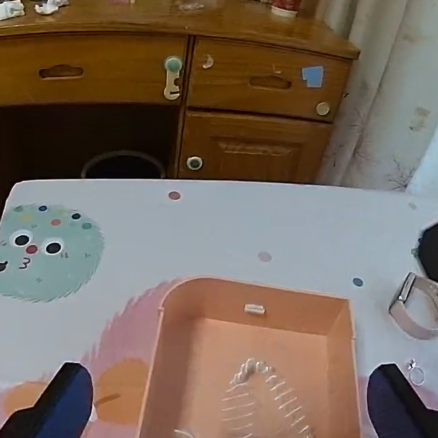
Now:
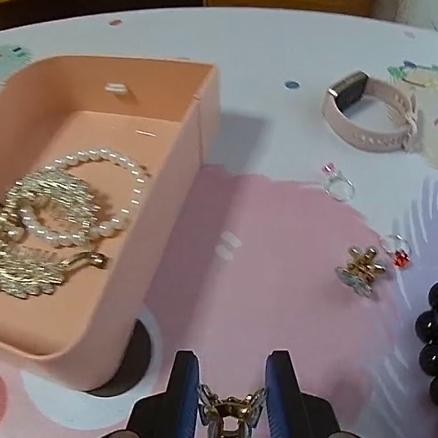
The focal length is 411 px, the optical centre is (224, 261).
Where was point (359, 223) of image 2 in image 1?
[434, 400]
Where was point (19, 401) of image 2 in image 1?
out of view
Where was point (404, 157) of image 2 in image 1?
out of view
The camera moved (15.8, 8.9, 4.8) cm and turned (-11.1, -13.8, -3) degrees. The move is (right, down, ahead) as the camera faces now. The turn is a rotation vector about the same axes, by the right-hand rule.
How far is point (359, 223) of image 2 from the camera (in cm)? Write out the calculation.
Same point in image 1: (434, 400)
Lens distortion: too large to triangulate
Depth by eye ≈ 21.0 cm
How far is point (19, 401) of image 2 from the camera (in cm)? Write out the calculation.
Same point in image 1: out of view, so can't triangulate
Depth by eye ≈ 16.0 cm
